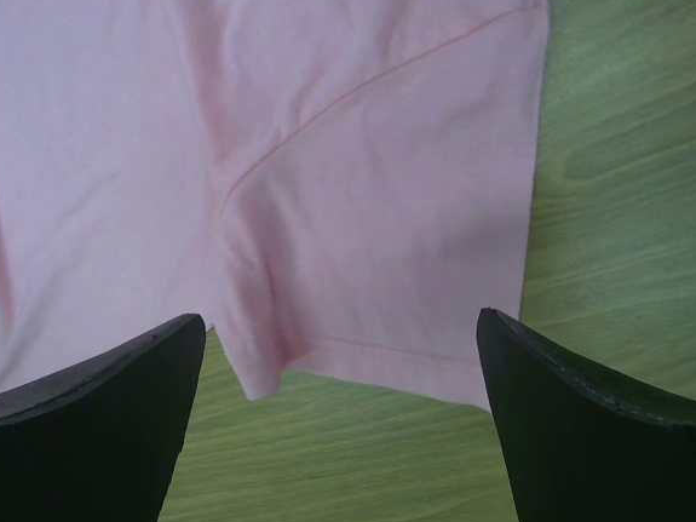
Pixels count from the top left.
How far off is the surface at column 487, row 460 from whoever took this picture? 9.7 in
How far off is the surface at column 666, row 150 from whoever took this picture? 7.6 in
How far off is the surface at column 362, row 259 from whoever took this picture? 9.8 in
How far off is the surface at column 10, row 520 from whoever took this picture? 2.7 in
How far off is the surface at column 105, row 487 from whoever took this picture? 3.6 in
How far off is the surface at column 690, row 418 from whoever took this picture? 2.6 in
